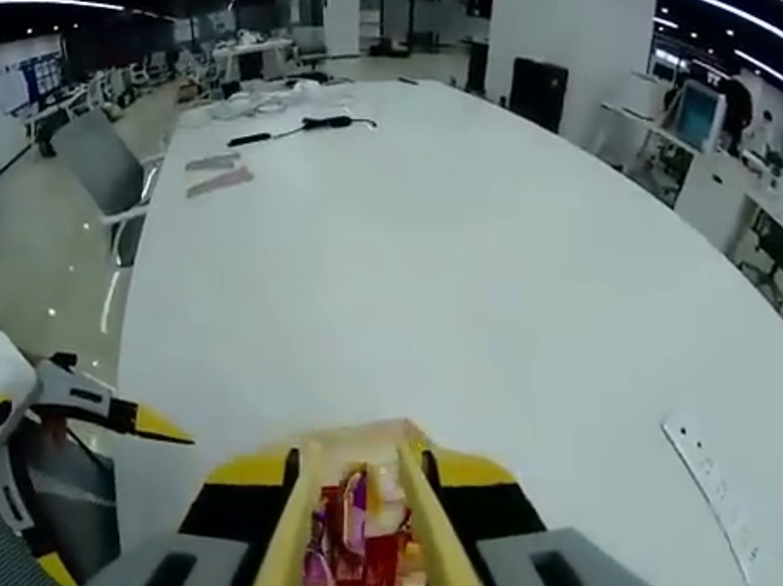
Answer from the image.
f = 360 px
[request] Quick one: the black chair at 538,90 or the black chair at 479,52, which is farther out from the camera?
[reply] The black chair at 479,52, by depth.
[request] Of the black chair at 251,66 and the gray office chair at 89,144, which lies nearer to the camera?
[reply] Pretty sure it's the gray office chair.
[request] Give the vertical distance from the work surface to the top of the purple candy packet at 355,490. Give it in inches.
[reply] Its top is 1.8in up.
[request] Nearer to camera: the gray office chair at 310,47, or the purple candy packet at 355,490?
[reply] The nearer one is the purple candy packet.
